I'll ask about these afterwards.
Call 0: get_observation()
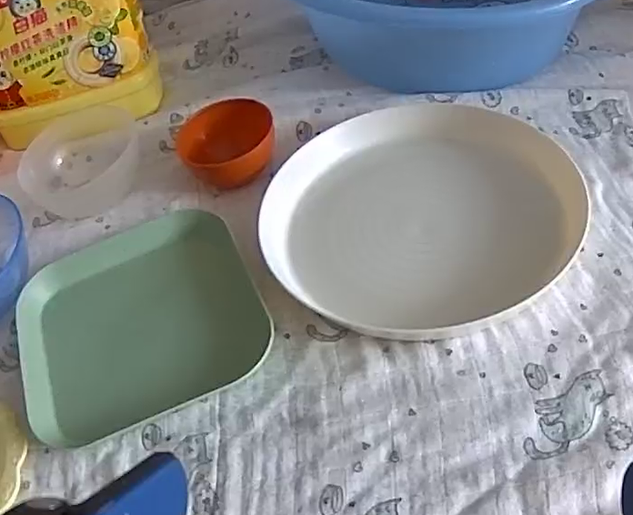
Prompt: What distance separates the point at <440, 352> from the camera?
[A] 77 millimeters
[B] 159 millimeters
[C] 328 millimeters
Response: C

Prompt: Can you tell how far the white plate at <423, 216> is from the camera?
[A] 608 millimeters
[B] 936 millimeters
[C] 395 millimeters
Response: C

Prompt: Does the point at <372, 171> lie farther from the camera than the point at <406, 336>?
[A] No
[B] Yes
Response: B

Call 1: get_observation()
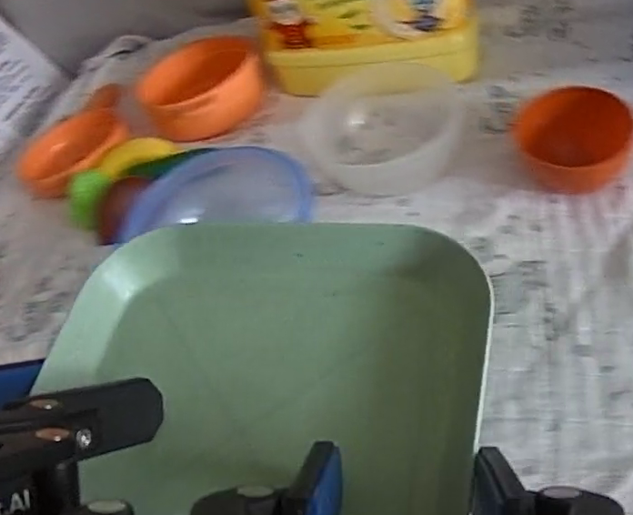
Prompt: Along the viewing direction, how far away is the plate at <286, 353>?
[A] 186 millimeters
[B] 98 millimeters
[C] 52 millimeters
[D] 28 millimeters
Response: A

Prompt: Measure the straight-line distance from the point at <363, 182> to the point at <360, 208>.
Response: 18 millimeters

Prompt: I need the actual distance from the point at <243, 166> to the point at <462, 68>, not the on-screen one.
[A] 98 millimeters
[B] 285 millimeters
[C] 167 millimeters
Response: C

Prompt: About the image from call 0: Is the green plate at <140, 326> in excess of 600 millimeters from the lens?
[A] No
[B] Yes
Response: A

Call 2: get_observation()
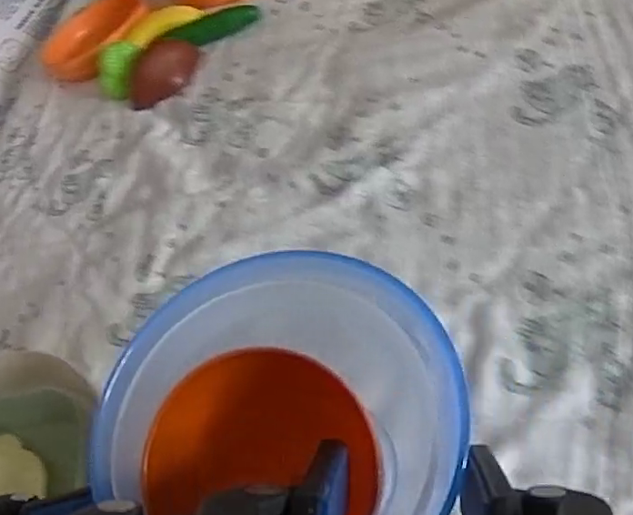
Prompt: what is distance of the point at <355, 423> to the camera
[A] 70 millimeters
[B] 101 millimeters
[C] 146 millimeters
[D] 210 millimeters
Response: C

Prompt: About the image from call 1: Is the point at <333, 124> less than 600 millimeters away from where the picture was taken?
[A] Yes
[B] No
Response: A

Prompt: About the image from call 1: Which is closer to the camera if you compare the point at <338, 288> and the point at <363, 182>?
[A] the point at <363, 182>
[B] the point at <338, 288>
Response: B

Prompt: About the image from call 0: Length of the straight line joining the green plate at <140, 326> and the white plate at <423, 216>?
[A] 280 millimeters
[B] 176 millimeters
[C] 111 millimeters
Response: B

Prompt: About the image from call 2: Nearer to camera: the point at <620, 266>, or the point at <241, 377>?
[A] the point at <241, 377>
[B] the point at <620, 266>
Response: A

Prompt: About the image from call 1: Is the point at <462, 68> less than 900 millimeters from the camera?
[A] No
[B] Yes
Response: B

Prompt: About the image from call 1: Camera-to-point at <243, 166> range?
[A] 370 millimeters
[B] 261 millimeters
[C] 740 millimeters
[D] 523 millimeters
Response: A

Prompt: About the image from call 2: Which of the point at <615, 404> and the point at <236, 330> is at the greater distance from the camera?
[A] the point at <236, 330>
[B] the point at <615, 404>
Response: B

